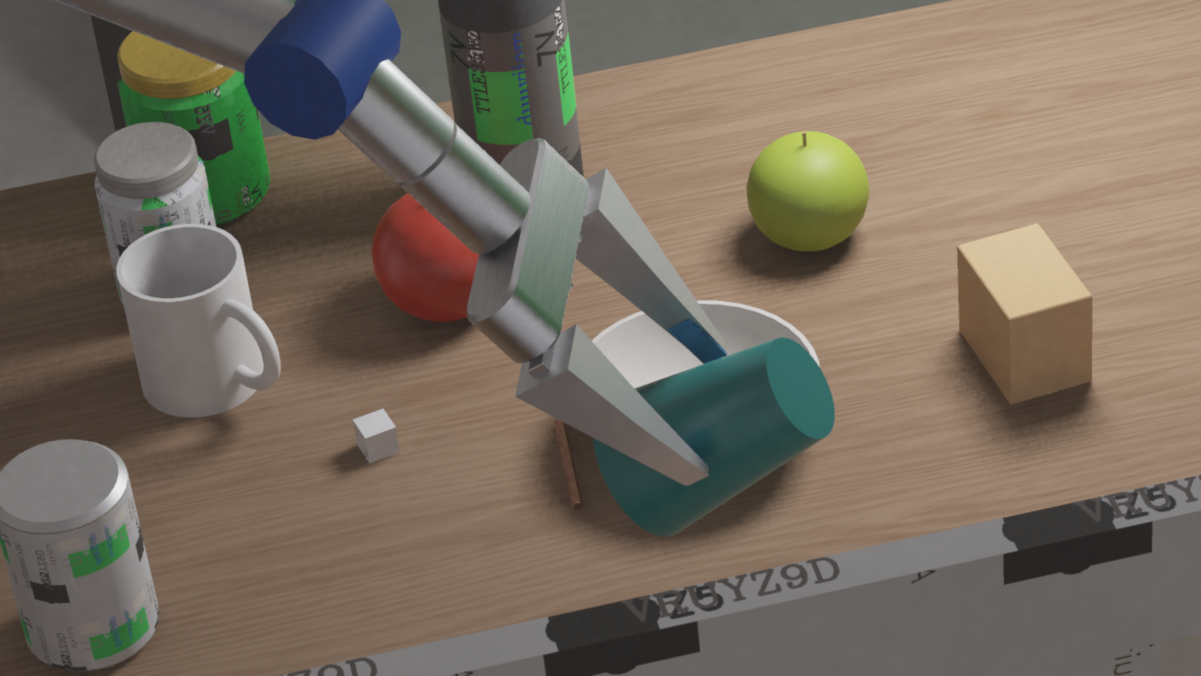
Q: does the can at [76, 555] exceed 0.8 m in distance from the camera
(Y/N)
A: Y.
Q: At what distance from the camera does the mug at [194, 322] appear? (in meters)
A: About 2.0 m.
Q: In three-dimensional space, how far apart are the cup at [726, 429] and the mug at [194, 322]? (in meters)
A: About 0.4 m.
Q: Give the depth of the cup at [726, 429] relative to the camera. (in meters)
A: About 1.7 m.
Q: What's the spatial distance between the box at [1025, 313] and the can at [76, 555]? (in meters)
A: About 0.5 m.
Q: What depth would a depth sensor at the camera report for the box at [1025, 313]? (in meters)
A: About 1.9 m.
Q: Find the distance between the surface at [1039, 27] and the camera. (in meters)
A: About 2.3 m.
